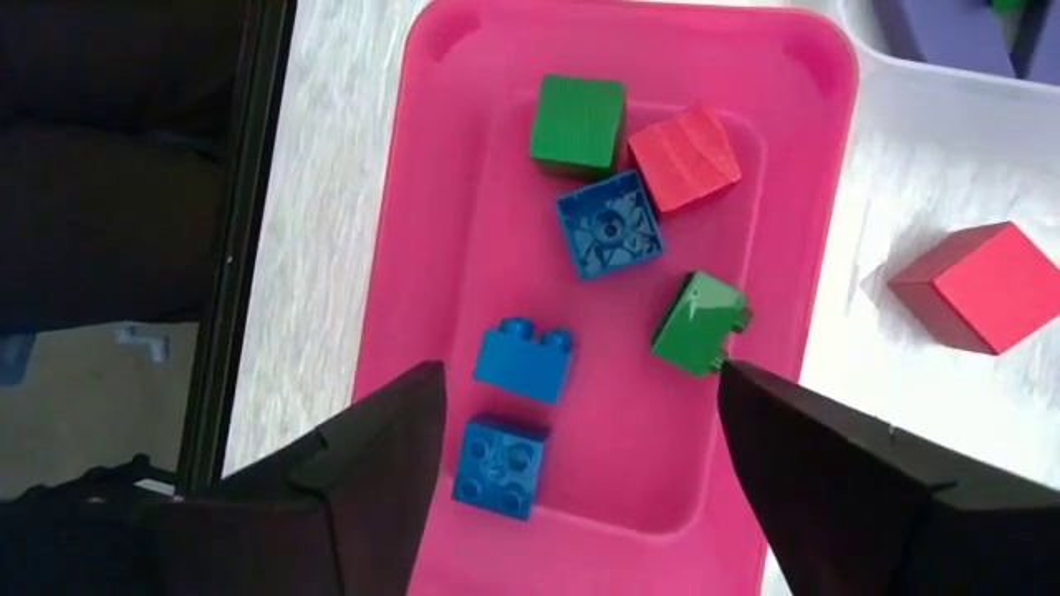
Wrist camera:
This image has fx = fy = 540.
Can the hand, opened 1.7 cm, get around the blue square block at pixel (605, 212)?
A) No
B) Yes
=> A
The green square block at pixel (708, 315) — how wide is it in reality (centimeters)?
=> 2.1 cm
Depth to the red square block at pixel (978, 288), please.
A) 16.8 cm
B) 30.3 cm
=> A
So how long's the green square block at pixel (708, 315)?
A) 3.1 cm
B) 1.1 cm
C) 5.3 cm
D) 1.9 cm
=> A
